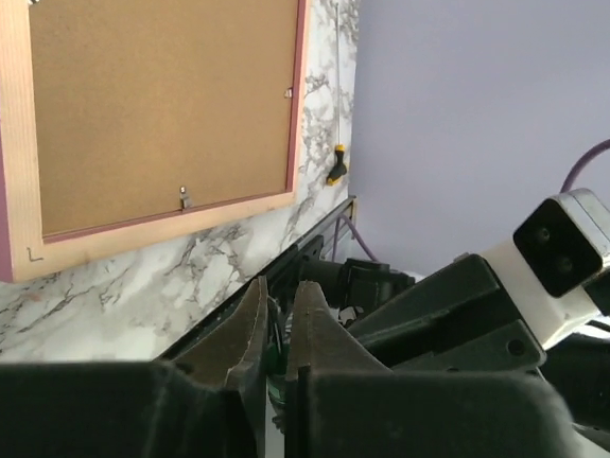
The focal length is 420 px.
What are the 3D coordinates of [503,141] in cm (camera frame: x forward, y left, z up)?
(70.0, -33.6, 14.8)

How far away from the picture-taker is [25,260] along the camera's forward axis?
0.588ft

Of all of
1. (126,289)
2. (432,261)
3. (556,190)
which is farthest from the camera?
(432,261)

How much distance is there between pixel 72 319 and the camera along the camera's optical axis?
232mm

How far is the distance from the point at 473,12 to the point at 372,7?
0.532 feet

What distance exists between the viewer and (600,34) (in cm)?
61.2

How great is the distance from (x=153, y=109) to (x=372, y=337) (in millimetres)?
186

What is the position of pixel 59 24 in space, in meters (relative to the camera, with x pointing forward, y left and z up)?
(0.191, 0.112, 0.094)

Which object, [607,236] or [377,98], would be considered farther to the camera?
[377,98]

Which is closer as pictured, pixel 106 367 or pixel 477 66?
pixel 106 367

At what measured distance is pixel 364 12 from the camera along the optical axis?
0.709 meters

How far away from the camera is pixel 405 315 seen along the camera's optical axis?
20.6cm

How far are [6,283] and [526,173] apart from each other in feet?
2.394

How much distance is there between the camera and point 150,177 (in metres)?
0.261

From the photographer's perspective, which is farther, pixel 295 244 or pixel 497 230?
pixel 497 230

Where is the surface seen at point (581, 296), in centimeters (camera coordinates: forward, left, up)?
(19.8, -13.5, -3.3)

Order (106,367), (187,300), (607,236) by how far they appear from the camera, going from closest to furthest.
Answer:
(106,367) < (607,236) < (187,300)

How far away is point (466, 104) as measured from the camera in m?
0.706

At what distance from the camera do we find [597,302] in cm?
19.5

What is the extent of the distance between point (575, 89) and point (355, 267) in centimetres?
45.8

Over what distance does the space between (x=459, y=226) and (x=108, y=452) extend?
0.801 meters

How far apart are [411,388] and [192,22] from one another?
0.989ft

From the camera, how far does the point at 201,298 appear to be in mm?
357
